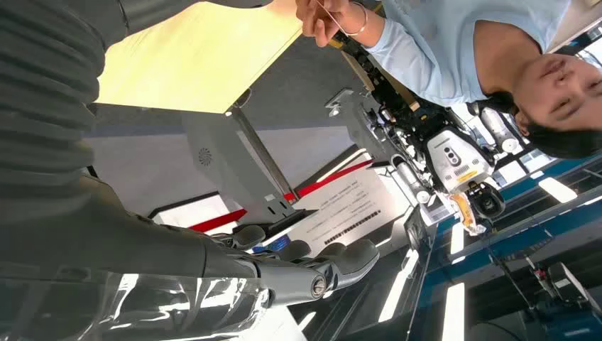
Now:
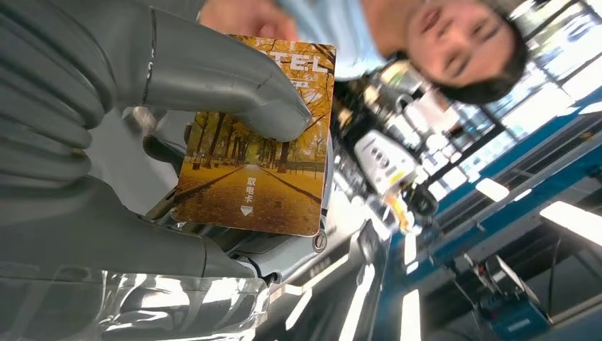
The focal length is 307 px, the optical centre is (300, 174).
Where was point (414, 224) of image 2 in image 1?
[478, 223]
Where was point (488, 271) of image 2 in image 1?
[550, 276]
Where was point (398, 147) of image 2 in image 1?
[472, 149]
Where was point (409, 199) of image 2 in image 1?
[475, 198]
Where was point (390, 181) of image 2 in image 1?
[460, 180]
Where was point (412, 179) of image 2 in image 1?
[482, 179]
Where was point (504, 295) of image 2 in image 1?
[565, 301]
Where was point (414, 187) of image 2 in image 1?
[482, 187]
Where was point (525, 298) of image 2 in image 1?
[588, 308]
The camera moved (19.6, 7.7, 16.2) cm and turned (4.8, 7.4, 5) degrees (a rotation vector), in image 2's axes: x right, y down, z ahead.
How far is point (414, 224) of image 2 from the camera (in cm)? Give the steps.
Match in image 1: (478, 223)
Lens distortion: small
Corrected for the turn = (478, 223) rotated by (-4.8, -7.4, -5) degrees = (435, 232)
Shift in x = 435 - 414 = 21 px
Pixels from centre = 435 - 300 = 135 px
Depth = (focal length * move right - pixels from centre * move ahead) / shift = (307 * 19.6 - 135 * 16.2) / 21 = (6017.2 - 2187) / 21 = 3830.2 / 21 = 182.4 cm
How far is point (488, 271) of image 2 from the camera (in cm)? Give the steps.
Match in image 1: (550, 276)
Lens distortion: small
Corrected for the turn = (550, 276) rotated by (-4.8, -7.4, -5) degrees = (504, 275)
Shift in x = 504 - 488 = 16 px
Pixels from centre = 504 - 300 = 204 px
Depth = (focal length * move right - pixels from centre * move ahead) / shift = (307 * 19.6 - 204 * 16.2) / 16 = (6017.2 - 3304.8) / 16 = 2712.4 / 16 = 169.5 cm
